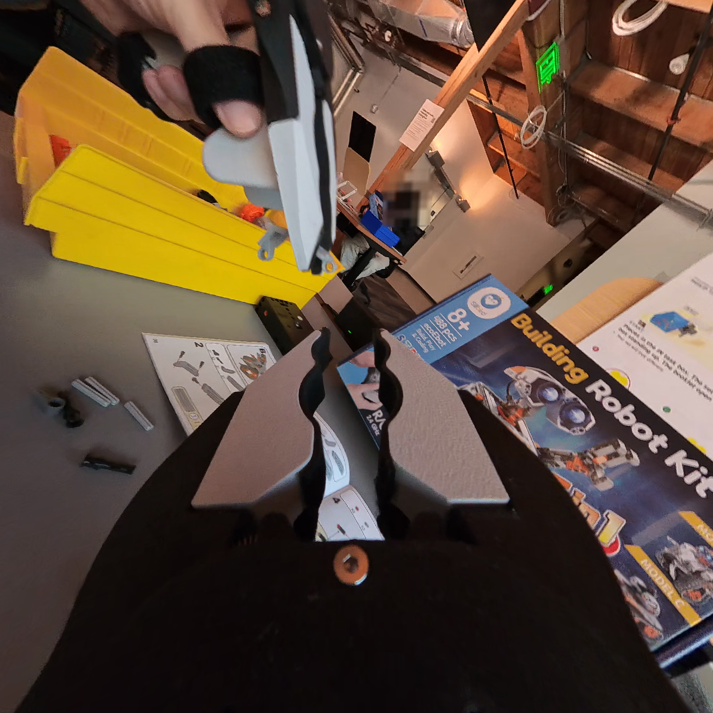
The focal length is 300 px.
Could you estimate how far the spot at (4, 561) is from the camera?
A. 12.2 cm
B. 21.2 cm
A. 12.2 cm
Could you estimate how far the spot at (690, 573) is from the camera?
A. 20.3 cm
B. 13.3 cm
A. 20.3 cm
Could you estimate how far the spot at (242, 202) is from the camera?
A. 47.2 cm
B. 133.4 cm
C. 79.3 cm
A. 47.2 cm
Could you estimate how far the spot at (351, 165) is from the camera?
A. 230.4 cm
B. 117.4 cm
A. 230.4 cm
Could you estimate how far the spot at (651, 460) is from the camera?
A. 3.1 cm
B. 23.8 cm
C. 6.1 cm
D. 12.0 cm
B. 23.8 cm
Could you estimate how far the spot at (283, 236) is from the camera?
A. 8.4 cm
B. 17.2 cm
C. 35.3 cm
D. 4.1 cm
B. 17.2 cm
